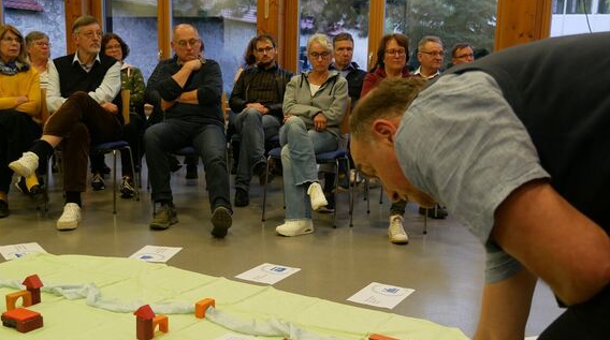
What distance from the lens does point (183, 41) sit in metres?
3.93

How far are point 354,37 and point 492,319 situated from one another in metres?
4.94

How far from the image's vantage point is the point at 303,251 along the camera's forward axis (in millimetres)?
3113

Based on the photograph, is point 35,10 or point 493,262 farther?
point 35,10

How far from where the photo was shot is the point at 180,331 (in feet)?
6.60

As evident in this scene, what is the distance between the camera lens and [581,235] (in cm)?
73

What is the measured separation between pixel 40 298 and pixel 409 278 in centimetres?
151

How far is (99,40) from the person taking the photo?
4.05m

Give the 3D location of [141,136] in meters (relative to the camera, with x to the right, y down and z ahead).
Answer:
(-1.28, -0.26, 4.77)

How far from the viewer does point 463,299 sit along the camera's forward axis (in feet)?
8.05

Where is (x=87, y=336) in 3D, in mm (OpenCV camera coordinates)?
(-701, 536, 1955)

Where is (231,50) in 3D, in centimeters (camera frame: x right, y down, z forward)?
(-78, -127, 655)

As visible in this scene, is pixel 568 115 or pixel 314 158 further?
pixel 314 158

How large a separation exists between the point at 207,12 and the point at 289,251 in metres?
4.15

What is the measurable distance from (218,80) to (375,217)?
4.36 ft

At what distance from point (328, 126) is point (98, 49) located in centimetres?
163

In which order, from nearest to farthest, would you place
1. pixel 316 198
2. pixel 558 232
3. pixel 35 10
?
pixel 558 232, pixel 316 198, pixel 35 10

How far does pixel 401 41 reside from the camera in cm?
403

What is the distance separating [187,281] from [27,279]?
63cm

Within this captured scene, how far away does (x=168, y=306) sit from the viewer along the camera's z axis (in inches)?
85.9

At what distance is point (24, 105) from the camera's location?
3861 millimetres

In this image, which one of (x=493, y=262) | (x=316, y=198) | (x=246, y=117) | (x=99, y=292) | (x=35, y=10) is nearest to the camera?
(x=493, y=262)

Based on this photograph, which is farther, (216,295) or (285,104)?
(285,104)
